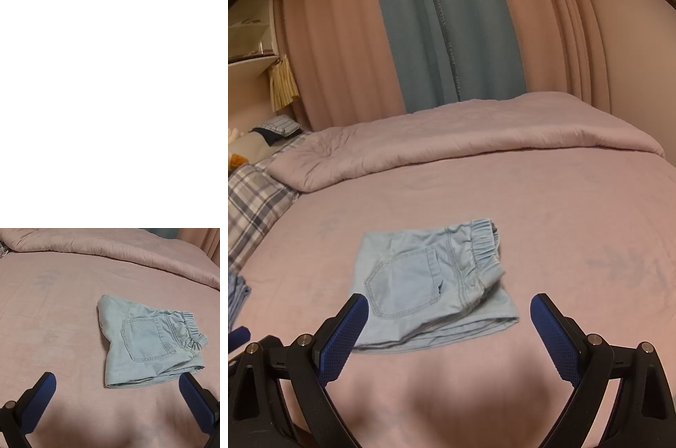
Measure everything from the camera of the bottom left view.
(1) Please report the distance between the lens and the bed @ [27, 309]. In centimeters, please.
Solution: About 34.4cm from the camera.
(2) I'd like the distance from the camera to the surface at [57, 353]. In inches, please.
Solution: It's 11.1in away.
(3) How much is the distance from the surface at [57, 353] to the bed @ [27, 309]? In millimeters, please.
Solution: Around 170mm.
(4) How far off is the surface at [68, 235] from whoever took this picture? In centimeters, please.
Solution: The depth is 63.7cm.
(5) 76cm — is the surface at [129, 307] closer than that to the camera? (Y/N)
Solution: Y
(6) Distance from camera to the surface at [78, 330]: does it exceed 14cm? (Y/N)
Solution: Y
